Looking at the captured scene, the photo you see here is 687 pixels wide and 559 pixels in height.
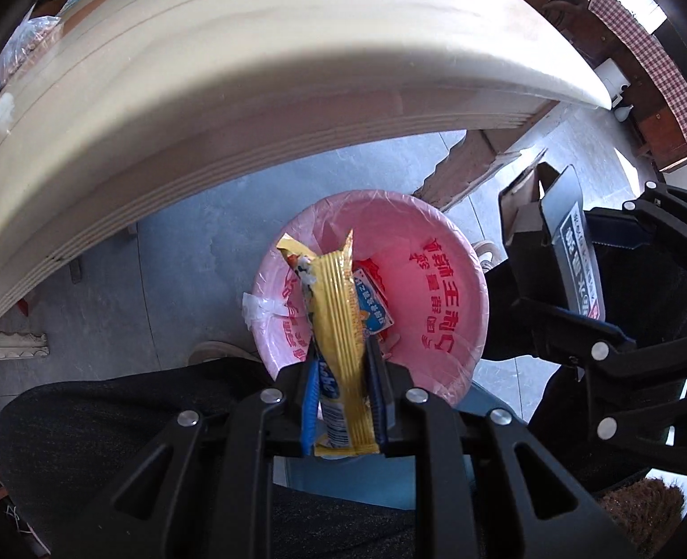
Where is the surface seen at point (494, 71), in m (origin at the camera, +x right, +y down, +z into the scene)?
(0.094, -0.129, 0.114)

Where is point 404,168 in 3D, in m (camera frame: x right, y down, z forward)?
(0.143, -0.261, 0.603)

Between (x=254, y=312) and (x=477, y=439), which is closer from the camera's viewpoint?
(x=477, y=439)

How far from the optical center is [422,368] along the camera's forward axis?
34.3 cm

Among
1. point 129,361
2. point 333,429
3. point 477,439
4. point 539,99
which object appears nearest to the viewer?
point 477,439

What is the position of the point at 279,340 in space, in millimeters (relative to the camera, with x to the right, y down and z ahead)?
(-71, 67, 296)

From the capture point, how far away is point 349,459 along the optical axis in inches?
12.14

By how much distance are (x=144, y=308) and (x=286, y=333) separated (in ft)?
1.337

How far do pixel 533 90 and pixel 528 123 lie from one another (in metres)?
0.124

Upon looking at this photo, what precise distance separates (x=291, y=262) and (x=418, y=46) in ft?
0.416

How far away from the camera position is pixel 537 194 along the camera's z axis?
100 millimetres

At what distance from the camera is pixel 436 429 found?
6.2 cm

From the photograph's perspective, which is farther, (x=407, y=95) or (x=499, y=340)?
(x=499, y=340)

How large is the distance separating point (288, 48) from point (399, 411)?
14.9cm

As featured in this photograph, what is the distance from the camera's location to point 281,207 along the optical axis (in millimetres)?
559

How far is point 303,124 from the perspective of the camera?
0.135 m

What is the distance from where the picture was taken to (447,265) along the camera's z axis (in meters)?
0.337

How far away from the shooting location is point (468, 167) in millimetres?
376

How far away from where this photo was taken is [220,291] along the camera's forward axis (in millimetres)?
526

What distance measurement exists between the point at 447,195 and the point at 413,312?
0.225 m

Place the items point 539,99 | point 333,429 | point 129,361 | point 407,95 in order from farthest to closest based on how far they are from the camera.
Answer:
1. point 129,361
2. point 539,99
3. point 407,95
4. point 333,429

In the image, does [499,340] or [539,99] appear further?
[499,340]

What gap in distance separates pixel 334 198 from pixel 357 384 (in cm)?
22.0
